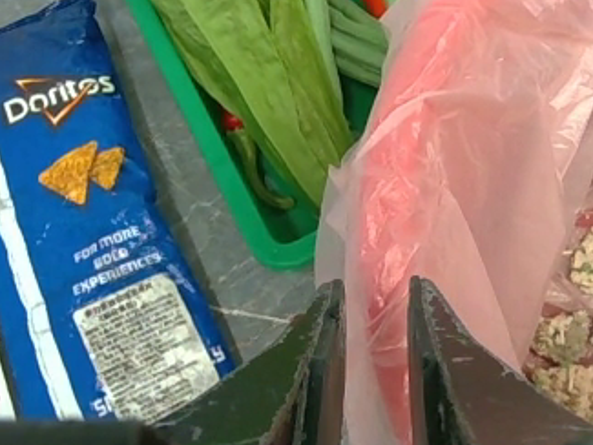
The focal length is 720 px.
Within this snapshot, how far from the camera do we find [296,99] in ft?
1.181

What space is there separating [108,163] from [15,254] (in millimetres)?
65

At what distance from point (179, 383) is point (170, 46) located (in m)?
0.171

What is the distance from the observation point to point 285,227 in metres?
0.397

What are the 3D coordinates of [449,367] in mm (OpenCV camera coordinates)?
(21, 20, 95)

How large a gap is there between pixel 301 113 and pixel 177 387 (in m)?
0.147

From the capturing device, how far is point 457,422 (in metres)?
0.077

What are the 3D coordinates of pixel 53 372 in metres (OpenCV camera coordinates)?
(-0.115, 0.072, 0.360)

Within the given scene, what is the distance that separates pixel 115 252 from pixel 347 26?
0.170m

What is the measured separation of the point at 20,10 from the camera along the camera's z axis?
0.472 meters

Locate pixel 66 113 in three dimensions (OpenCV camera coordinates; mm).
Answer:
(-122, -59, 400)

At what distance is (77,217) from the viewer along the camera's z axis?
0.379m

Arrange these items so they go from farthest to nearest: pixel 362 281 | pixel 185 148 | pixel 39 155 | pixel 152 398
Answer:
pixel 185 148 → pixel 39 155 → pixel 152 398 → pixel 362 281

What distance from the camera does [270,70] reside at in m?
0.356

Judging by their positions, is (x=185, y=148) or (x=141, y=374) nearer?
(x=141, y=374)

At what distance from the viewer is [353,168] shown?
0.569ft

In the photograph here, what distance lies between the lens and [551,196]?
0.230 meters

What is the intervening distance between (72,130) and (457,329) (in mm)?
325

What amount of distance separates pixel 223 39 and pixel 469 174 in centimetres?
19.4

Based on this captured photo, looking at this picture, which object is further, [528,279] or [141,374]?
[141,374]

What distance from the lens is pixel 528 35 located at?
19.3 cm

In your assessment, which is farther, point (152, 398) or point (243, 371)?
point (152, 398)

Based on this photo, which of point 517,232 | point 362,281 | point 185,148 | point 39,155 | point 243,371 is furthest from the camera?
point 185,148
